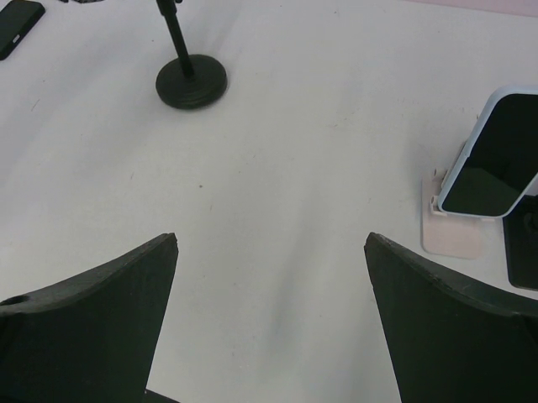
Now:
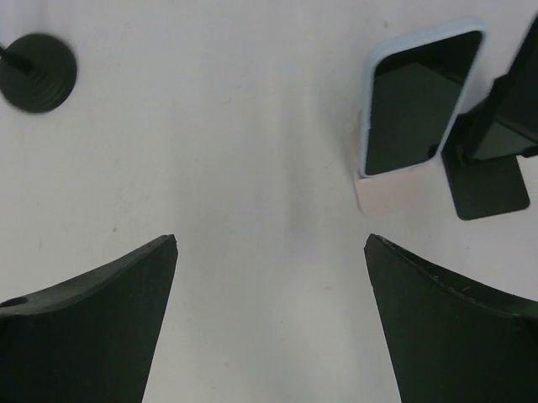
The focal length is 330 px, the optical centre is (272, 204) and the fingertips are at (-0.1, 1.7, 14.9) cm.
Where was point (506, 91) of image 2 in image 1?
out of view
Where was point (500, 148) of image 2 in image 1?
out of view
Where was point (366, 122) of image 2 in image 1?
[469, 150]
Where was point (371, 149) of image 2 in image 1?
[459, 180]
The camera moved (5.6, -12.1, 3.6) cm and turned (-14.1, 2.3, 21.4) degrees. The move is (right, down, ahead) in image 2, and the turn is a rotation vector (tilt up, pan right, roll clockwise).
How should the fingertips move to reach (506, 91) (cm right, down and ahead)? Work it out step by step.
Match in image 1: out of view, so can't triangulate
Depth by eye ≈ 23.4 cm
Right of the camera ≈ 16.8 cm
Down from the camera ≈ -8.1 cm
Offset = (right, down, depth) − fingertips = (16.8, -8.1, 23.4) − (-0.1, 1.7, 14.9) = (16.9, -9.8, 8.5) cm
Between the fingers? no
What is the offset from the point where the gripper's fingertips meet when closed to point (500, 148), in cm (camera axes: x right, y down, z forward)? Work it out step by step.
Match in image 1: out of view, so can't triangulate
Depth by eye ≈ 29.1 cm
Right of the camera ≈ 20.4 cm
Down from the camera ≈ -5.0 cm
Offset = (right, down, depth) − fingertips = (20.4, -5.0, 29.1) − (-0.1, 1.7, 14.9) = (20.5, -6.7, 14.2) cm
Between the fingers? no
